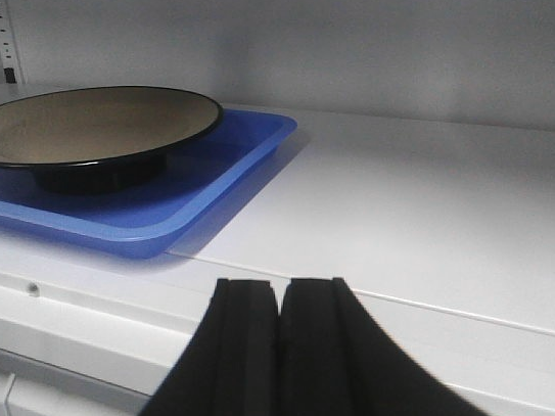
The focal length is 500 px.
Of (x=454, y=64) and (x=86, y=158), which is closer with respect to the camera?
(x=86, y=158)

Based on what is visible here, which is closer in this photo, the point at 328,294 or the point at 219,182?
the point at 328,294

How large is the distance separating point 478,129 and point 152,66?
0.44 metres

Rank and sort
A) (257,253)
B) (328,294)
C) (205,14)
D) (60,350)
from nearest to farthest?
(328,294)
(60,350)
(257,253)
(205,14)

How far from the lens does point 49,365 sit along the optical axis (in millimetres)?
287

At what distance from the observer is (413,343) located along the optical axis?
25.8 cm

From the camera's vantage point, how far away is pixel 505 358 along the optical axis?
0.818 ft

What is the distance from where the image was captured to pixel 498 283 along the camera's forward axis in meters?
0.30

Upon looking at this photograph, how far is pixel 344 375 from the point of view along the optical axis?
0.08 m

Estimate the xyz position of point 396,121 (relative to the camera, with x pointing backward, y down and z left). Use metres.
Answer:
(-0.598, -0.103, -0.141)

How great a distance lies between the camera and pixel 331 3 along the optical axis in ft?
1.91

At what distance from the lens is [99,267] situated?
32.3cm

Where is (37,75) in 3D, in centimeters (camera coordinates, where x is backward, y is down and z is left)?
(-78.6, -20.7, 37.2)

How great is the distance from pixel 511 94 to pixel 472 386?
0.42 metres

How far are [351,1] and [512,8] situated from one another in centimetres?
17.1

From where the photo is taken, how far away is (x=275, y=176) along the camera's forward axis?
0.45 m

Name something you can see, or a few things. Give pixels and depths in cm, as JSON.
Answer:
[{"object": "tray", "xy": [221, 183], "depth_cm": 36.6}, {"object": "disk", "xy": [88, 122], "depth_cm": 49.7}]

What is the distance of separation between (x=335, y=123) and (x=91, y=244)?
35.0 cm
